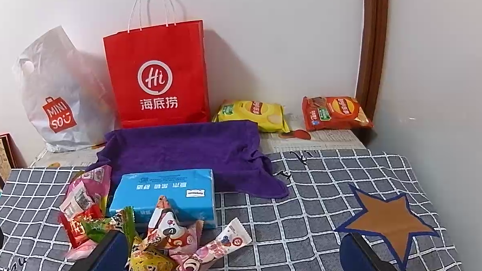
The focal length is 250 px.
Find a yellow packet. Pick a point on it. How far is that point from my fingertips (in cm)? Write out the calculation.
Where the fingertips would meet: at (236, 230), depth ~ 12.9 cm
Yellow packet: at (266, 115), depth ~ 62.1 cm
Ahead = object depth - fingertip depth = 62.1 - 12.9 = 49.2 cm
Right of the fingertips ~ 8.0 cm
Down from the fingertips ~ -15.4 cm
Straight-line distance = sqrt(ahead**2 + right**2 + down**2) = sqrt(49.2**2 + 8.0**2 + (-15.4)**2) = 52.2 cm
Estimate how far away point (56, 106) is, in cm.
50.1
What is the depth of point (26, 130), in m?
0.675
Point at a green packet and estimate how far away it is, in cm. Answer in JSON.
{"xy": [95, 228], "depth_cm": 27.1}
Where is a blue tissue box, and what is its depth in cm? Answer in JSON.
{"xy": [187, 190], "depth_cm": 35.5}
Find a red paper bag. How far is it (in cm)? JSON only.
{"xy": [156, 65], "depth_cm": 51.7}
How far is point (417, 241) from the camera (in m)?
0.301
